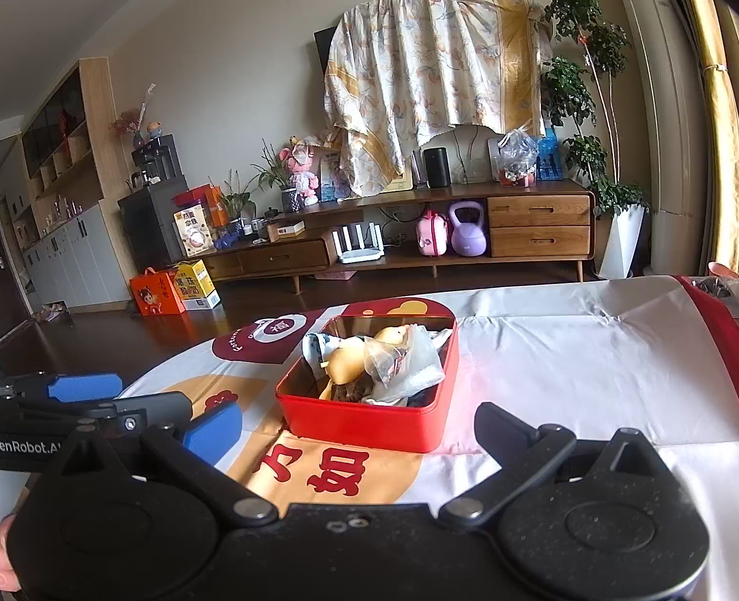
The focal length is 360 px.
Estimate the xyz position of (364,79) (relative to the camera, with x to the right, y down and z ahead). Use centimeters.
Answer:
(-1.9, -115.1, 161.7)

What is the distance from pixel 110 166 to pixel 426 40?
2.52m

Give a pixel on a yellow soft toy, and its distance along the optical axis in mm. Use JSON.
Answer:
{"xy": [348, 363], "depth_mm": 402}

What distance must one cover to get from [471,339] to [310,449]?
0.909ft

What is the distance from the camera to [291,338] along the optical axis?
0.61 meters

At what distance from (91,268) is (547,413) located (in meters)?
3.59

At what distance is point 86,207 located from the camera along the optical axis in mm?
2504

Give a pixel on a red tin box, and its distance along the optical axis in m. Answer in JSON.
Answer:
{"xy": [362, 426], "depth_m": 0.343}

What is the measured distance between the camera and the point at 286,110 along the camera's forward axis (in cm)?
188.6

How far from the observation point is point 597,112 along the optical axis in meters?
1.28

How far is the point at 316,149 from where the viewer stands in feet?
6.27

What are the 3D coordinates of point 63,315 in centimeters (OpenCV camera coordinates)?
(-366.0, 11.5, 313.3)

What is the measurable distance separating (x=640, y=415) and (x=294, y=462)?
15.42 inches

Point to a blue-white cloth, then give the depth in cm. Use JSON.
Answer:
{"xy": [316, 346], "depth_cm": 44.8}

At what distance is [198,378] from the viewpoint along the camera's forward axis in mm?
547

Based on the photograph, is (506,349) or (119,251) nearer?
(506,349)

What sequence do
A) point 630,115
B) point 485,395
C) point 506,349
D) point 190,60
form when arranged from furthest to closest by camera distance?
point 190,60 → point 630,115 → point 506,349 → point 485,395

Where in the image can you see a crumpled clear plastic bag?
(398,366)

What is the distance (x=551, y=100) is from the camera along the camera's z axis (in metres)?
1.33

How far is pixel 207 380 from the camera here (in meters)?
0.53

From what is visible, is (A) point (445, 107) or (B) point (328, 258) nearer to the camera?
(A) point (445, 107)
